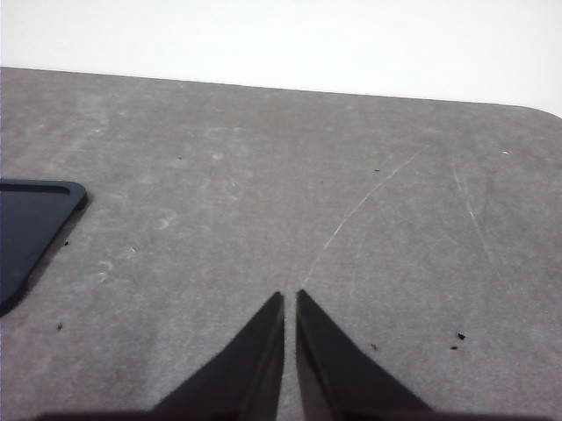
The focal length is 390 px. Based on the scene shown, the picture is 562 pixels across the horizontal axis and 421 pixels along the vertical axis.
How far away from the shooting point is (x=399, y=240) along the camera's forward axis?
0.347m

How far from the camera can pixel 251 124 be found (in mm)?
540

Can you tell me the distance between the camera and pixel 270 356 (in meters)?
0.090

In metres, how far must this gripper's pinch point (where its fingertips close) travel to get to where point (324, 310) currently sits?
0.157

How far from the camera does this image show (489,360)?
251mm

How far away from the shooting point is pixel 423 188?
0.429m

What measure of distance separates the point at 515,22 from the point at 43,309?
0.709 metres

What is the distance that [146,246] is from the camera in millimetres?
312

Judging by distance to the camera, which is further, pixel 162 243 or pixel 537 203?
pixel 537 203

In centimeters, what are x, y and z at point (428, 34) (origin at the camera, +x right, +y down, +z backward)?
(21.8, -27.2, -61.9)

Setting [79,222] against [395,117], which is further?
[395,117]

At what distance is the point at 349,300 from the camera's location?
282 millimetres

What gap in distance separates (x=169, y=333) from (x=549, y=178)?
46.4cm

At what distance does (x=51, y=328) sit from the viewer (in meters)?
0.242

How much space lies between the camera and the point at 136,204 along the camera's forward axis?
35.9 centimetres

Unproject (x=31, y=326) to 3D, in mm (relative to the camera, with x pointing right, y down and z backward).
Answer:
(-156, 72, -242)

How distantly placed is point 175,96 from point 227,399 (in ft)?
1.958

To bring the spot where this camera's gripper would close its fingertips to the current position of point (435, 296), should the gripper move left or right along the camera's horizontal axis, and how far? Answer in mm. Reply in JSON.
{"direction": "right", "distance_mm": 108}

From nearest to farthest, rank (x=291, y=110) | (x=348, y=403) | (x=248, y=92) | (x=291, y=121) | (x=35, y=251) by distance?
1. (x=348, y=403)
2. (x=35, y=251)
3. (x=291, y=121)
4. (x=291, y=110)
5. (x=248, y=92)

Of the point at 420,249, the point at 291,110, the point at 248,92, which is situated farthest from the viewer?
the point at 248,92

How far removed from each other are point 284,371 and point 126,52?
1.940 feet

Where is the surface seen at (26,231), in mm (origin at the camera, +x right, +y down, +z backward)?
(-202, 17, -308)

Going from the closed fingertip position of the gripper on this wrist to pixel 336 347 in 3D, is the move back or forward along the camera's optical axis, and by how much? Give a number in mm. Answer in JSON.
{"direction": "back", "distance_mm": 37}

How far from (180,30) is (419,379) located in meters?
0.590

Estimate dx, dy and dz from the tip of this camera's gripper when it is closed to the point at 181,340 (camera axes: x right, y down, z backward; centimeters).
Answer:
(-6.6, 5.1, -12.0)

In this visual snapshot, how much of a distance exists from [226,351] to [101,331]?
0.630 feet
